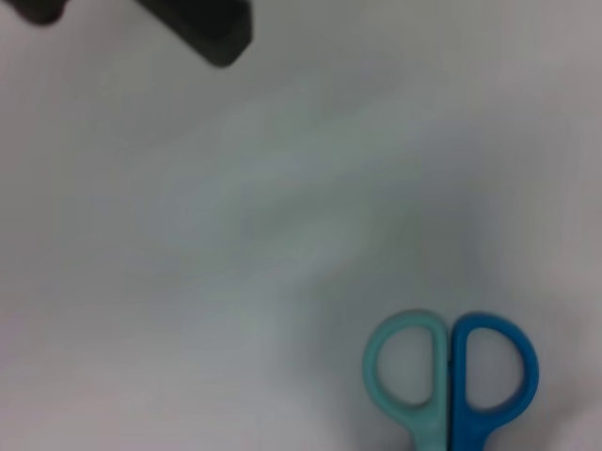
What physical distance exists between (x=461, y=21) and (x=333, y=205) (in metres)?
0.070

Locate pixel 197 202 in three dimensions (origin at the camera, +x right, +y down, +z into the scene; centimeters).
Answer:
(-3.7, -0.8, 19.2)

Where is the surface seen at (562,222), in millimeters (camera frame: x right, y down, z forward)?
(79, -1, 177)

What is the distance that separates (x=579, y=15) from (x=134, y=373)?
184 millimetres

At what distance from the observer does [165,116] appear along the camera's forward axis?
7.61 inches

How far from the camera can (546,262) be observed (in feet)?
0.584

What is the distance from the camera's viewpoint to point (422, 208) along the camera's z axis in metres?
0.183

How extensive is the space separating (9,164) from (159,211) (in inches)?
2.22

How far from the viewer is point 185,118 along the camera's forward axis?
7.58 inches

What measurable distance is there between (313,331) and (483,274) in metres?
0.057

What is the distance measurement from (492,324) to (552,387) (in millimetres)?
27

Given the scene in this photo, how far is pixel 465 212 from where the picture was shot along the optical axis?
0.181 metres

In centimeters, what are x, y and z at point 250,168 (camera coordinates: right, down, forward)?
(-1.9, -1.9, 19.0)

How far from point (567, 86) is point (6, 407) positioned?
21.6 centimetres

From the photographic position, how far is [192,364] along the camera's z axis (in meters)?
0.193

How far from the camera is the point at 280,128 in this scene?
0.618 ft

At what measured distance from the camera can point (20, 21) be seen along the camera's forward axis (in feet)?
0.655

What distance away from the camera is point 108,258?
7.73 inches
